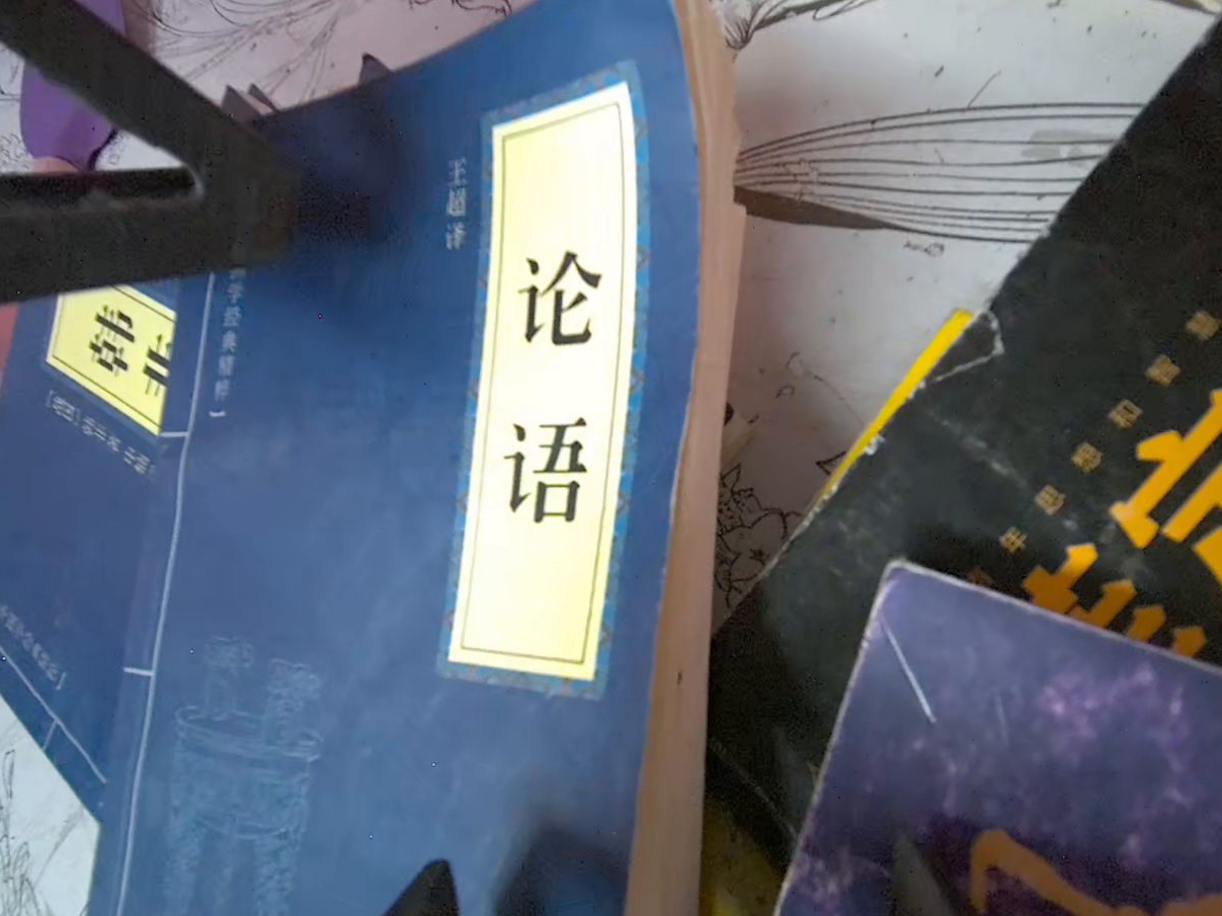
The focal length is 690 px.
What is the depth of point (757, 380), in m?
0.181
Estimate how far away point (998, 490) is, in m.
0.110
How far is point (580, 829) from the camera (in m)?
0.101
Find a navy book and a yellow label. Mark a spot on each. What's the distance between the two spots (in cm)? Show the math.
Navy book: at (38, 599), depth ≈ 19.3 cm
Yellow label: at (559, 330), depth ≈ 11.8 cm
Difference across the image ≈ 16.7 cm
Depth difference = 19.3 - 11.8 = 7.5 cm
Straight-line distance = sqrt(difference across the image^2 + depth difference^2) = sqrt(16.7^2 + 7.5^2) = 18.3 cm
